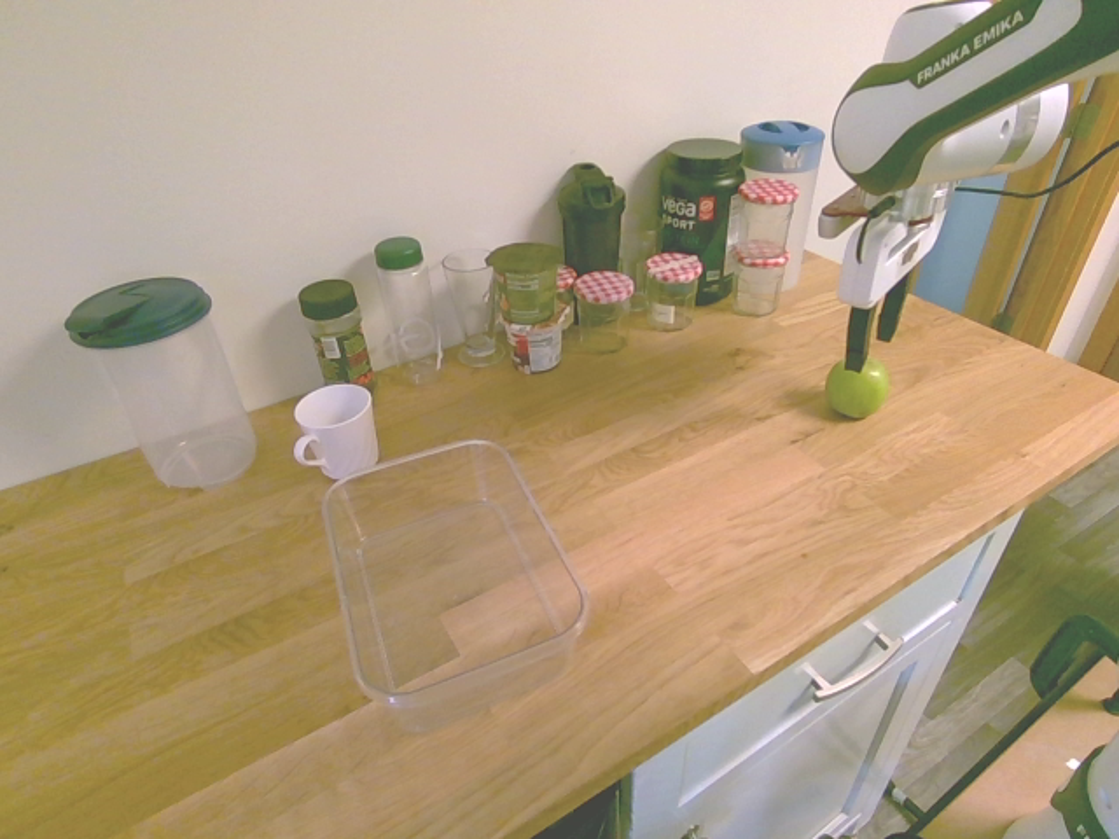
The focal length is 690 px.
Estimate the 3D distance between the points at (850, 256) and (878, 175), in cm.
12.2
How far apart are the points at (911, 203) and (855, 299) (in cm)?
10.1
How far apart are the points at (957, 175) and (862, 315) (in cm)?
18.2
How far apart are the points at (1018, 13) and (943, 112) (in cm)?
6.9
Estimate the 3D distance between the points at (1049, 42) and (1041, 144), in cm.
16.7
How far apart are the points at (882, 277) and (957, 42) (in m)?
0.245
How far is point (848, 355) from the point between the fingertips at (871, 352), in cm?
5.3
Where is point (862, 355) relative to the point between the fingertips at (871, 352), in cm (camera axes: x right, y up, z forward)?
-3.0, -0.8, -4.5
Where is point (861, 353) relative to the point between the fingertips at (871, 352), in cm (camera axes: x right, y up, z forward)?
-3.2, -0.6, -4.5
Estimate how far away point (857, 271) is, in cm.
65.5
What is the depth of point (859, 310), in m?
0.711
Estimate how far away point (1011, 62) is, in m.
0.424
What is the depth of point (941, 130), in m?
0.482
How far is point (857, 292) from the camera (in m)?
0.663
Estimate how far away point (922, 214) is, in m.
0.656
